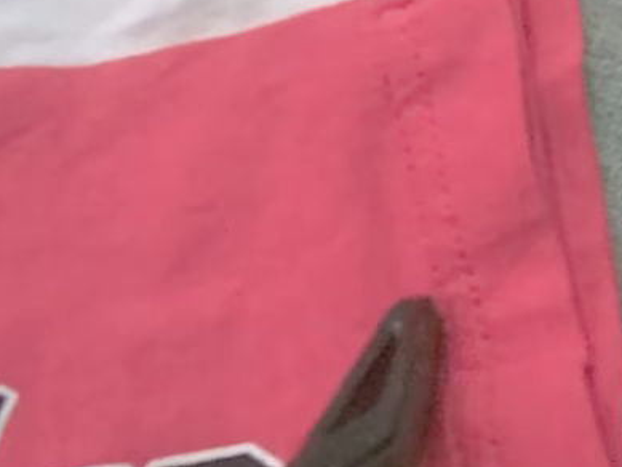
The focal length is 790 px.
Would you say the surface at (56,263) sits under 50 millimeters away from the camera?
Nope

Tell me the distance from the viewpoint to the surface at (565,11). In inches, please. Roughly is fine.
Approximately 4 inches

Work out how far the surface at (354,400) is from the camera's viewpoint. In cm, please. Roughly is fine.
Approximately 9 centimeters

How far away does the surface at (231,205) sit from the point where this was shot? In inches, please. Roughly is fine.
Approximately 5 inches

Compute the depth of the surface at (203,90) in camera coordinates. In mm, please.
Approximately 126 millimeters

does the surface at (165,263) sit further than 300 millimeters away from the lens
Nope

